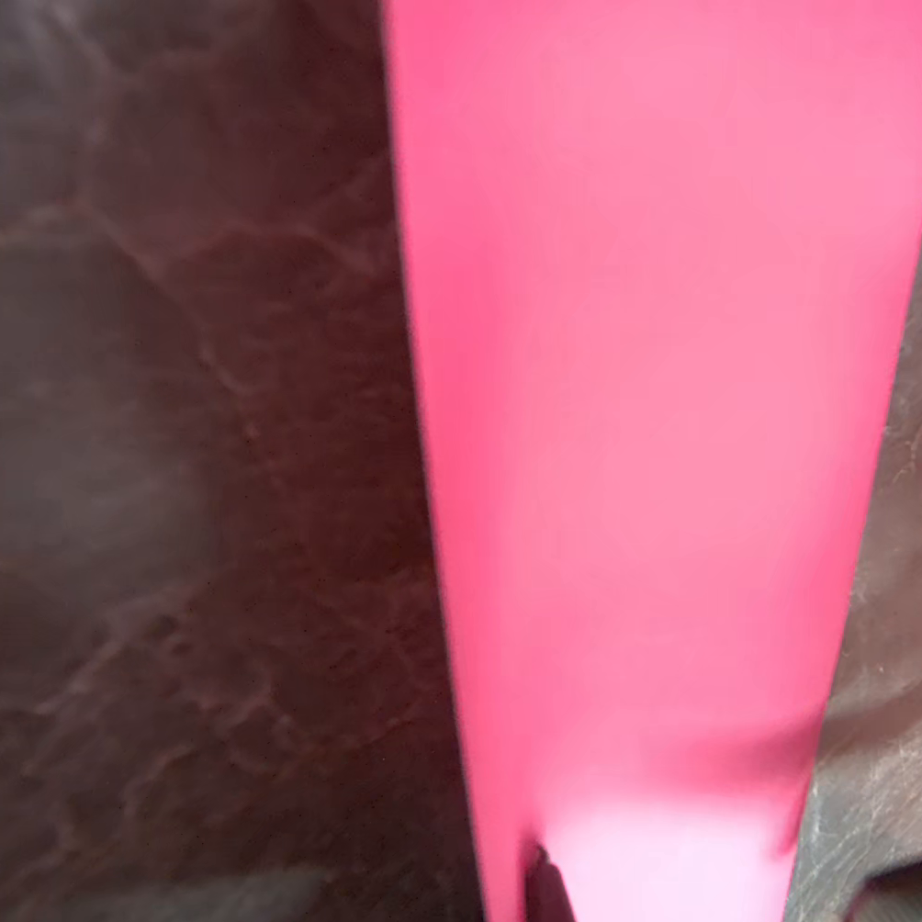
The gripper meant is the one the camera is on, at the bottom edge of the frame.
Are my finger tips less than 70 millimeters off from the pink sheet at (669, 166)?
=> no
